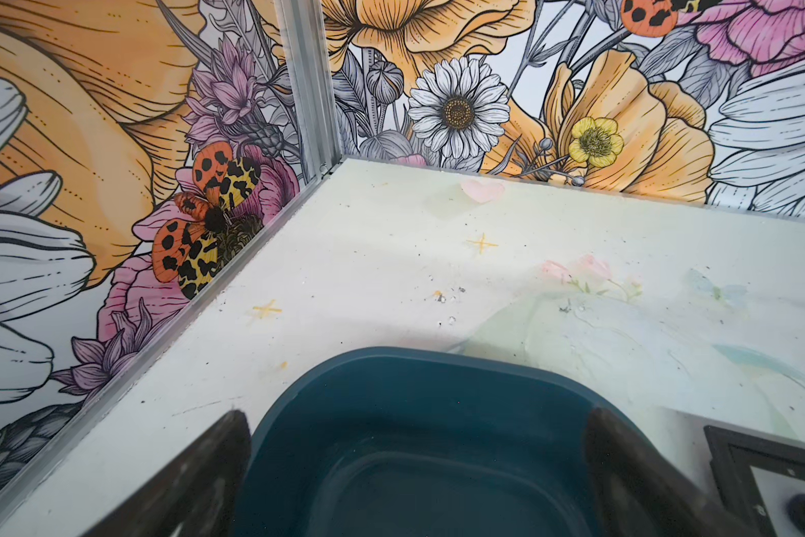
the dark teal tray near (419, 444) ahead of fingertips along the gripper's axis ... 58 mm
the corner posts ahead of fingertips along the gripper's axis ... 409 mm
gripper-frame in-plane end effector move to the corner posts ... 144 mm to the left and 81 mm up
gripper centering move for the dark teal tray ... 2 mm to the right and 91 mm down
